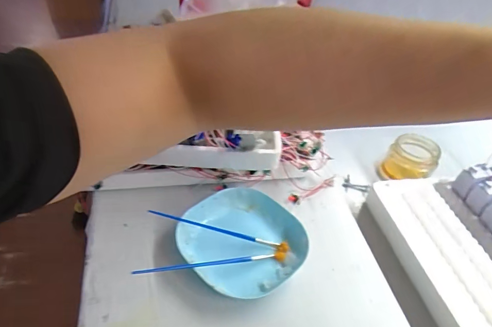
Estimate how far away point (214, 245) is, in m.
0.381
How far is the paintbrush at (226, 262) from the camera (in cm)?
36.1
